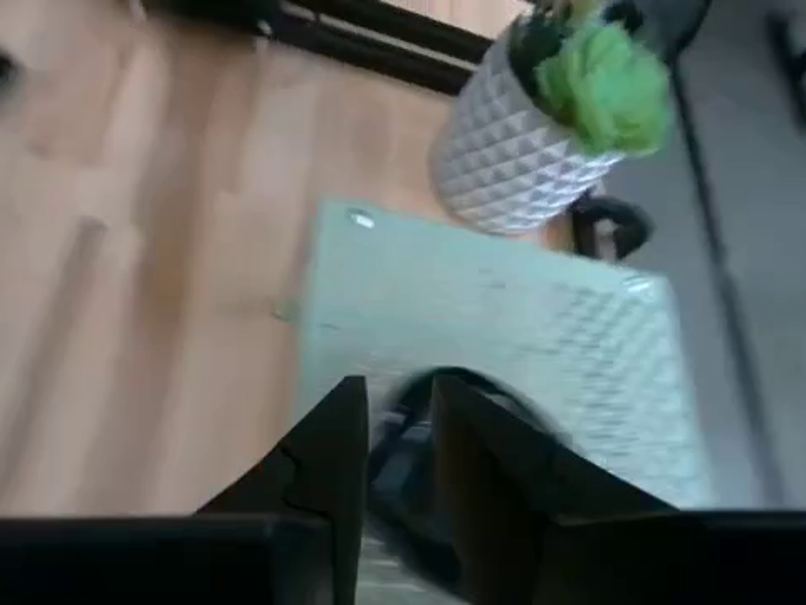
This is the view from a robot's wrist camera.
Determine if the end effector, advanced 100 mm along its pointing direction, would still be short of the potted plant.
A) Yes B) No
A
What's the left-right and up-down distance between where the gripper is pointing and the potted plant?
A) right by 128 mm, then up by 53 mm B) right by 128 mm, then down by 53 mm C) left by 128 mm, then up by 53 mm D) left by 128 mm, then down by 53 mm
A
